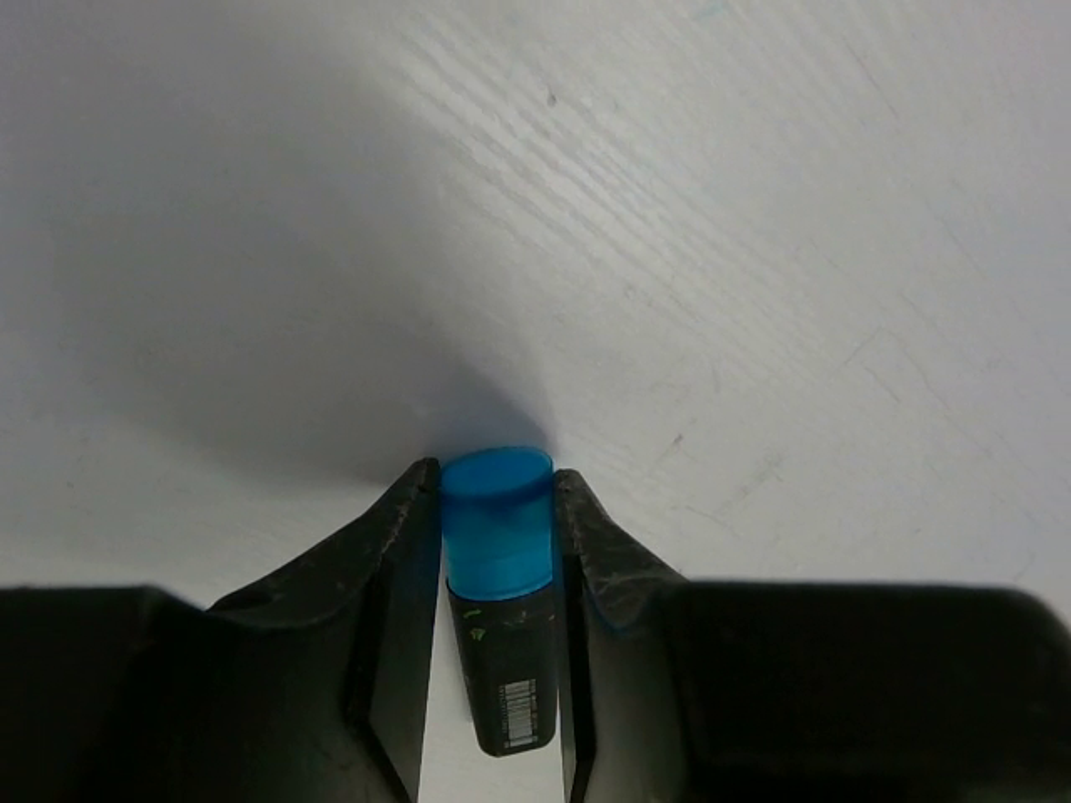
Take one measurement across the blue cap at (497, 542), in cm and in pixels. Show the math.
Actual size ≈ 3.5 cm
Edges: (497, 449), (497, 599)
Size in the image = 599 - 449 = 150 px
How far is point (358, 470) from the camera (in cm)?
14.5
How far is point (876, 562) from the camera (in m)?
0.211
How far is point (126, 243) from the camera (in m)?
0.110
